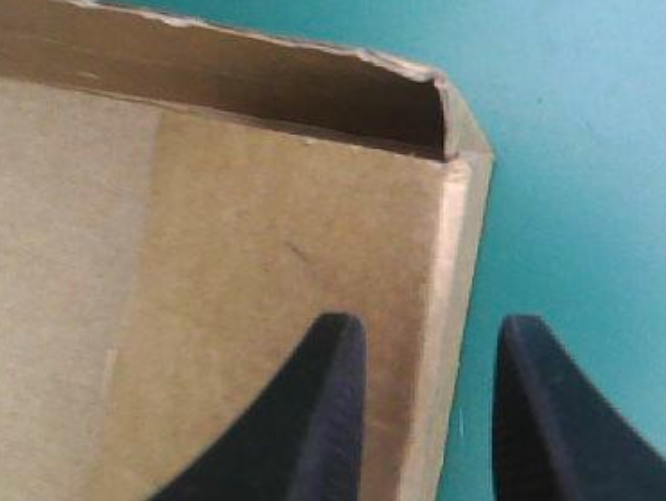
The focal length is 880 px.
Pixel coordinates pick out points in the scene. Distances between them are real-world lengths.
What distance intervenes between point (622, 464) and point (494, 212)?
172 millimetres

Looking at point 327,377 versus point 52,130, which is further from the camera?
point 52,130

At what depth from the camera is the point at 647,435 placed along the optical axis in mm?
247

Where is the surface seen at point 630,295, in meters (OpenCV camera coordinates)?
(0.083, 0.013, 0.244)

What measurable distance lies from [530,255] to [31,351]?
153mm

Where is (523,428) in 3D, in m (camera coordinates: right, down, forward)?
(0.021, 0.019, 0.097)

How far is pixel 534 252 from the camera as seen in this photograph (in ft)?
0.821

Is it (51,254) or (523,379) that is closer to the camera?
(523,379)

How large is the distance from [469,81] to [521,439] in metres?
0.168

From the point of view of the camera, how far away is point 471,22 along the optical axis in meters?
0.249

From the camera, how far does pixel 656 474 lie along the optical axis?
8.2 cm

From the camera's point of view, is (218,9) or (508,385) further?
(218,9)

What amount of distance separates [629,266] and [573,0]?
0.077m

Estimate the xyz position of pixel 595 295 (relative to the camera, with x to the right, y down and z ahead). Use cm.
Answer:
(7.3, 1.3, 24.7)

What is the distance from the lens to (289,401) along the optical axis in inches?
3.80

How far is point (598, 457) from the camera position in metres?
0.085

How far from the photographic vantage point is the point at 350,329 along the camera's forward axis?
11.4 cm

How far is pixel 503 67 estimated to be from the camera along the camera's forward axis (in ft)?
0.812

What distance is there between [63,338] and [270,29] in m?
0.112

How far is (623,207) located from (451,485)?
0.306 ft

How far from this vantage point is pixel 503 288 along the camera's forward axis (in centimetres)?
25.3
